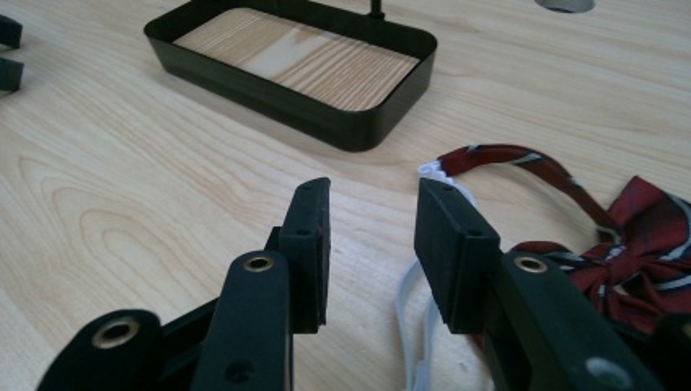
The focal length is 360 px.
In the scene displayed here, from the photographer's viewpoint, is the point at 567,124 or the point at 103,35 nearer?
the point at 567,124

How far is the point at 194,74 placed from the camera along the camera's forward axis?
0.248 m

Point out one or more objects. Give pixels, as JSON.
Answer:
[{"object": "red striped bow tie", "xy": [644, 237]}]

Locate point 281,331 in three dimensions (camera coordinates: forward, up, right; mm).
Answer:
(53, -20, -10)

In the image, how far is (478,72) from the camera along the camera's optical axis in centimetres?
25.2

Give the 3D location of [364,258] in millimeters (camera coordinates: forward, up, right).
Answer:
(167, -30, 9)

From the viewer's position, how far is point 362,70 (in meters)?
0.245

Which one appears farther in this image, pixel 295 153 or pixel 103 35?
pixel 103 35

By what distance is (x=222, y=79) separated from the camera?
0.230m

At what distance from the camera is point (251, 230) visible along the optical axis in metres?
0.179

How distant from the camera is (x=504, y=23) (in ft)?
0.962

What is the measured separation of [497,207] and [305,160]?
0.353 feet

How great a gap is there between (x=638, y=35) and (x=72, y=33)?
1.576ft

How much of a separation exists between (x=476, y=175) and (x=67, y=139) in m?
0.258

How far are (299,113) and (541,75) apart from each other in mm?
173

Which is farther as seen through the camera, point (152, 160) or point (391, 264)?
point (152, 160)

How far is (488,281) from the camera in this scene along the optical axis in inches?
2.93

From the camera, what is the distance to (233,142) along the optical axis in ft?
0.720
